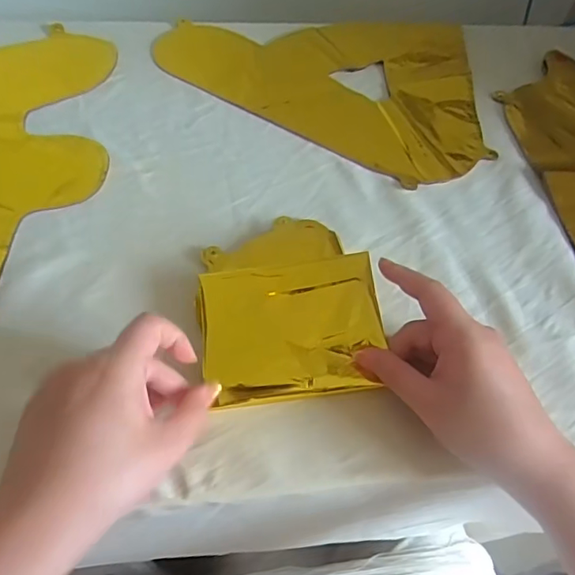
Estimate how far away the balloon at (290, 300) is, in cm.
38.8
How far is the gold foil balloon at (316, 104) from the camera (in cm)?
60.6
